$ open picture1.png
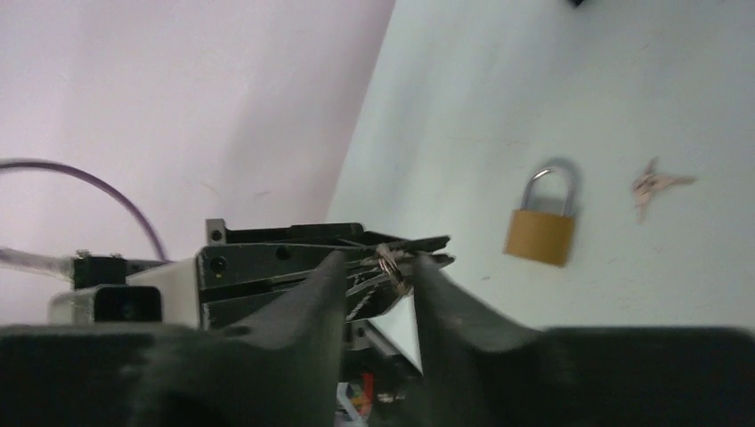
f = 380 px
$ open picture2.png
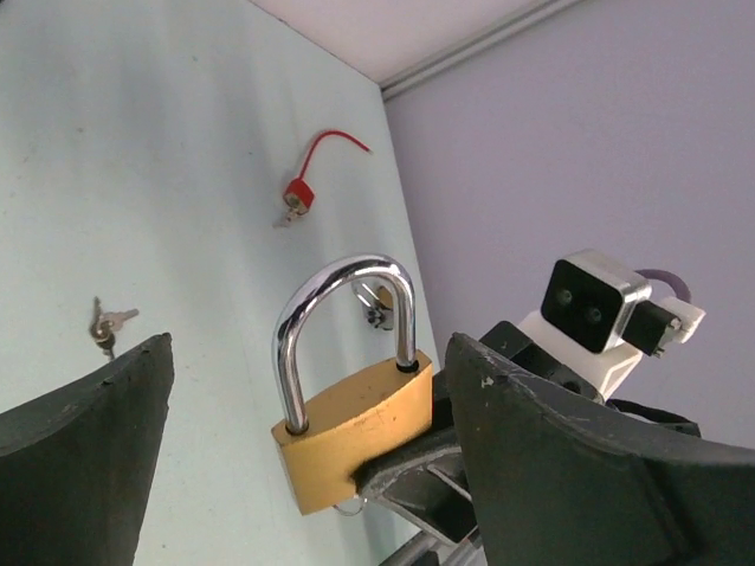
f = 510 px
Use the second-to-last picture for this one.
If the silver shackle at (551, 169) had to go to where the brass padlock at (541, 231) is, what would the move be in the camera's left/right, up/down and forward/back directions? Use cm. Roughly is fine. 2 left, 6 down, 2 back
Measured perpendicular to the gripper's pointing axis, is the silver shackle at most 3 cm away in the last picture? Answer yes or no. yes
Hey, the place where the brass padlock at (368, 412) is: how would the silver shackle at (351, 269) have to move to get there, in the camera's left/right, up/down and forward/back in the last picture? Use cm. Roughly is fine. 1 right, 5 down, 2 forward
